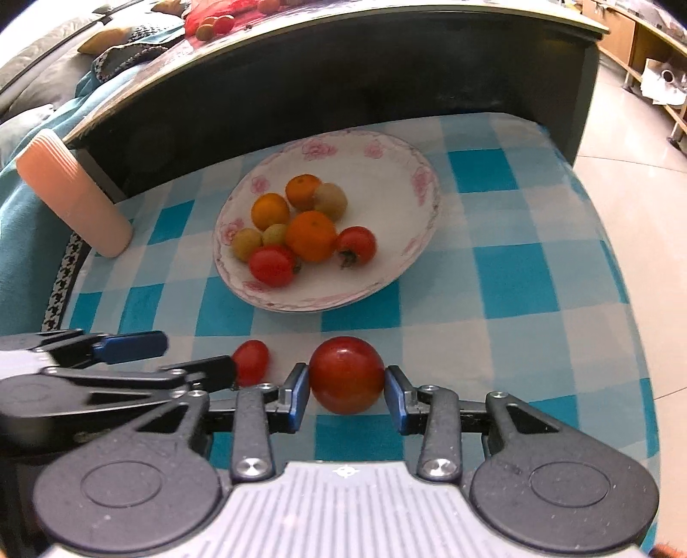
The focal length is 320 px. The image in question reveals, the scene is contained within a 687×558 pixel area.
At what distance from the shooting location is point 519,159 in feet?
0.812

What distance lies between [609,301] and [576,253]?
4.6 centimetres

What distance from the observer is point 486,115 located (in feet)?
0.896

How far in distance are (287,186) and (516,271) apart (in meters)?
0.195

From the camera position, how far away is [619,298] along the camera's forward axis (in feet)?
0.560

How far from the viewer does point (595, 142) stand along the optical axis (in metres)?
0.617

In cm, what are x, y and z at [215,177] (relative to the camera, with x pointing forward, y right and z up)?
(34.1, -15.5, 14.6)

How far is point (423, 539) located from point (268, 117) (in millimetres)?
357

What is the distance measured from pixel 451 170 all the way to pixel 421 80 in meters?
0.099

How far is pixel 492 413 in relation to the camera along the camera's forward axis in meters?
0.078

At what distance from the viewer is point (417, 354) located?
198 mm

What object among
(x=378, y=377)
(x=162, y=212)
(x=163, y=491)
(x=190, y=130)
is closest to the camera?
(x=163, y=491)

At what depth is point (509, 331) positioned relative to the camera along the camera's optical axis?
7.39 inches

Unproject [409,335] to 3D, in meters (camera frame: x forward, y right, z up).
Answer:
(0.205, 0.042, -0.024)

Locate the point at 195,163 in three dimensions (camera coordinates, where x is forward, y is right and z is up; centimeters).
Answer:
(34.6, -19.0, 17.1)

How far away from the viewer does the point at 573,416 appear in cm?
15.0

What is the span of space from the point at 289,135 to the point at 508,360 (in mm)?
307

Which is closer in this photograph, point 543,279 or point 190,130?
point 543,279

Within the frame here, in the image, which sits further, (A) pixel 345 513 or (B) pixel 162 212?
(B) pixel 162 212

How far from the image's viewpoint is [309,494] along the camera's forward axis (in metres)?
0.050

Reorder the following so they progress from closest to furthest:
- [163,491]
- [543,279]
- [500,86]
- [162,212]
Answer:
[163,491]
[543,279]
[500,86]
[162,212]

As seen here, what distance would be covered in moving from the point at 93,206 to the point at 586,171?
3.158 ft

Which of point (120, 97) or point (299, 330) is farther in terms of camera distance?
point (120, 97)
